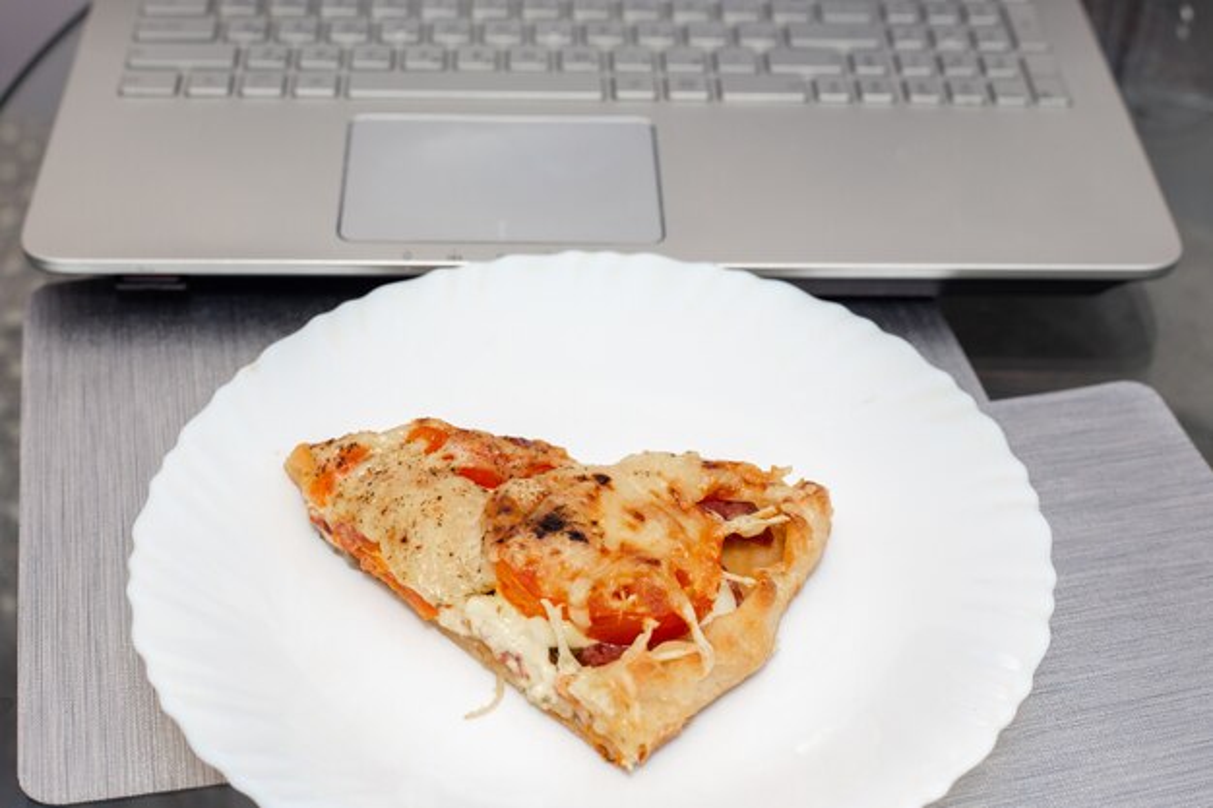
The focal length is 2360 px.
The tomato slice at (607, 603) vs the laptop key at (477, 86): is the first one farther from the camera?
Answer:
nope
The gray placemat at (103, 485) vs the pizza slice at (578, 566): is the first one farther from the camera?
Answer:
yep
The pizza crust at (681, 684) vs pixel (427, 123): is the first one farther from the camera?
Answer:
nope
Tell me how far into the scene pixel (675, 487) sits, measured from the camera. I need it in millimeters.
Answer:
~664 millimeters
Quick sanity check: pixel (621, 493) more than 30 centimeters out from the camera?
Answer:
yep
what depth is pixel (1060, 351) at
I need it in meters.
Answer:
~0.813 meters
